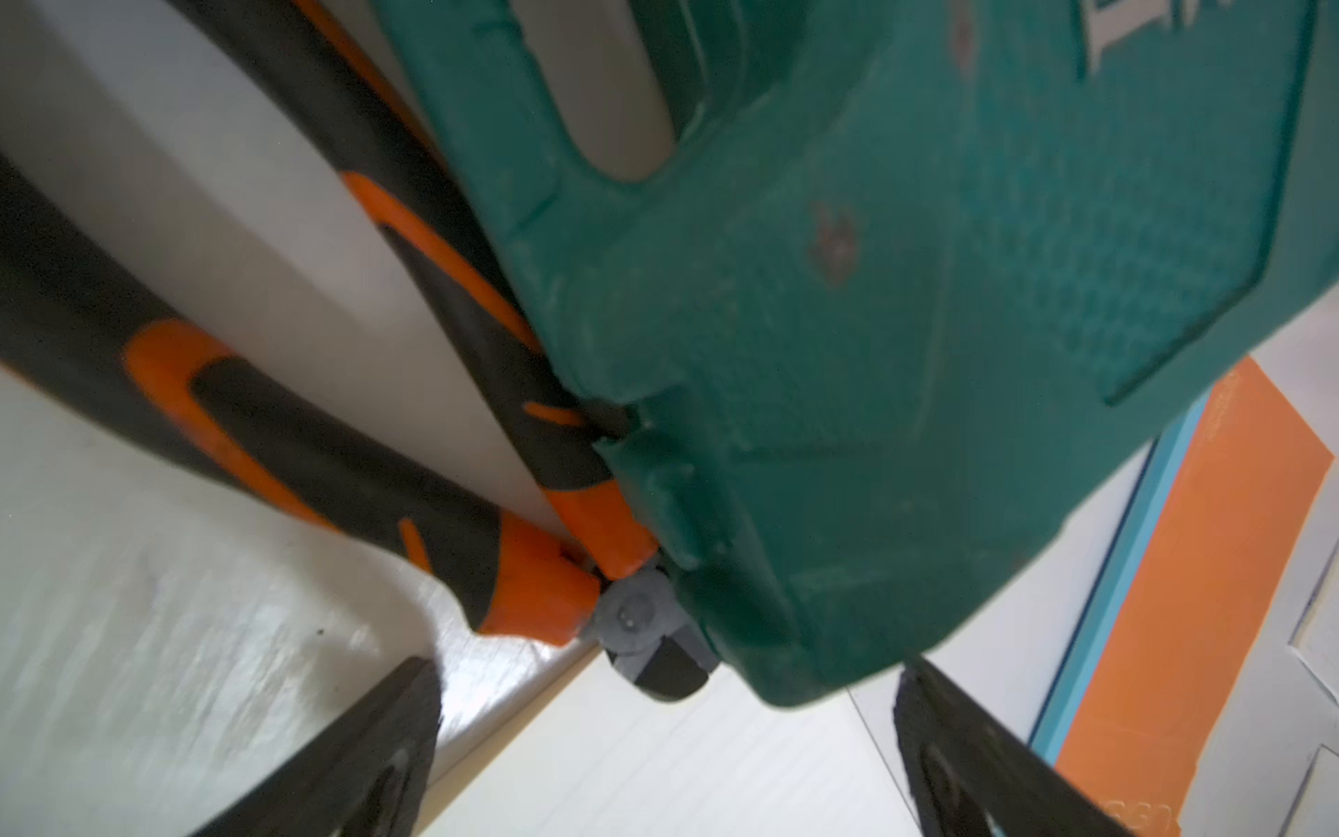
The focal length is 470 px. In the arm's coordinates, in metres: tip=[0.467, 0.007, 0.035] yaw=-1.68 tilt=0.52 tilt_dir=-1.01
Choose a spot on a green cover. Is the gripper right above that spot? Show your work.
Green cover: pixel (964, 239)
Where the gripper would land: (654, 657)
Gap right in the image ~ 0.024 m
Gap up in the image ~ 0.076 m
Image right, in the arm's axes = (cos(yaw), sin(yaw)) = (cos(-1.68), sin(-1.68)) = (-0.109, -0.994)
Image up, in the arm's axes = (-sin(yaw), cos(yaw)) = (0.994, -0.109)
Move = gap right * image right + gap up * image up = 0.024 * (-0.109, -0.994) + 0.076 * (0.994, -0.109) = (0.073, -0.032) m
Target = tip + move = (0.467, 0.007) + (0.073, -0.032) = (0.540, -0.025) m
Length of the move = sqrt(0.073**2 + (-0.032)**2) = 0.080 m
Lined up (within 0.02 m)? 0.080 >= 0.02, so no
